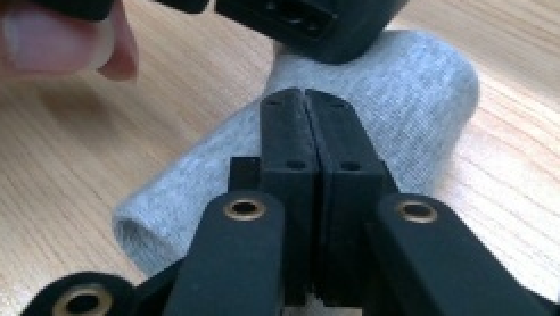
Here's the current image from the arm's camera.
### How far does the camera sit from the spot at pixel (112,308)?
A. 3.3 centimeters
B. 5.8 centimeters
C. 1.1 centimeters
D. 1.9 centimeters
B.

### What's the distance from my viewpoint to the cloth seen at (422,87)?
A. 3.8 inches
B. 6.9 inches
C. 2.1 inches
A.

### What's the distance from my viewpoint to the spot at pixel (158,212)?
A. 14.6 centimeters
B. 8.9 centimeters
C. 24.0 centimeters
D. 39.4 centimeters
B.

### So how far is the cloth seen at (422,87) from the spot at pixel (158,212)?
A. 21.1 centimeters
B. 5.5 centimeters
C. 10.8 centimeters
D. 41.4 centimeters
B.

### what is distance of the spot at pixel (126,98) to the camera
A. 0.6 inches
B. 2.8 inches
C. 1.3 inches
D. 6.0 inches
D.

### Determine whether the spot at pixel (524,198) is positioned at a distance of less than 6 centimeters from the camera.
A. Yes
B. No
B.

